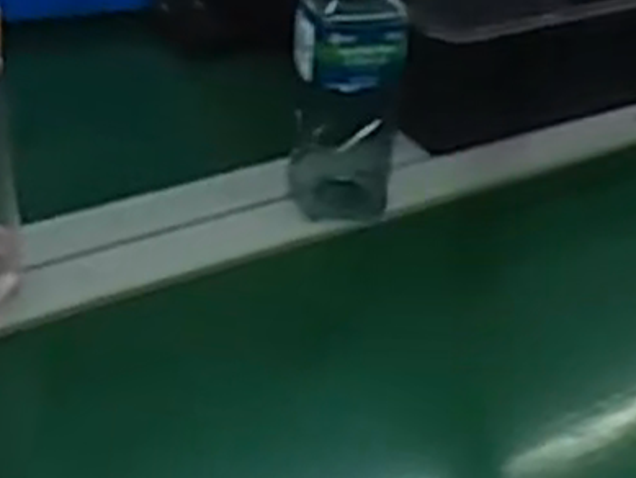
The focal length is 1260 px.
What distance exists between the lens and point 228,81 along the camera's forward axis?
0.950 m

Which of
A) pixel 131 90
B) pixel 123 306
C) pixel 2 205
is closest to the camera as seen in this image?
pixel 2 205

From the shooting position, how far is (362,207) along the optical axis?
2.567 ft

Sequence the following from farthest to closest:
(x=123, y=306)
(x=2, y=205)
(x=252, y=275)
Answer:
(x=252, y=275), (x=123, y=306), (x=2, y=205)

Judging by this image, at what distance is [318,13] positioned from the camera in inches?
27.90

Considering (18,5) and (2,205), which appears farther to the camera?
(18,5)

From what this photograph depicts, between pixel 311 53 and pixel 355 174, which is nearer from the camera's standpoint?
pixel 311 53

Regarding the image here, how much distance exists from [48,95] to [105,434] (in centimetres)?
24.0

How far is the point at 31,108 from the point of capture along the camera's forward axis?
882 mm

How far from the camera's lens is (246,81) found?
37.59 inches

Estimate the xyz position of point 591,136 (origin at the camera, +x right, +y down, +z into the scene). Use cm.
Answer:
(19.7, -7.4, 90.0)

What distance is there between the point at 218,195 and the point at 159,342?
111 mm

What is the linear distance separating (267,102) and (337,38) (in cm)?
25.3

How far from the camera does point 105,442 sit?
33.34 inches

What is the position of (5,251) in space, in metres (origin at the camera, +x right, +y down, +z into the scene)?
(-0.167, 0.007, 0.679)

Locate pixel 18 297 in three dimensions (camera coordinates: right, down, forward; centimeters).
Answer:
(-16.3, 3.2, 69.2)

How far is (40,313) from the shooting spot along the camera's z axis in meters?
0.703

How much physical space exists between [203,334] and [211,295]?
0.127ft

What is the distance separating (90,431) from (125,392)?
0.033 m

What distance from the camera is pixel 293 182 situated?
0.787m

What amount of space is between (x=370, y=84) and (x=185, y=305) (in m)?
0.189

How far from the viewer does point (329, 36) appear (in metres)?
0.702
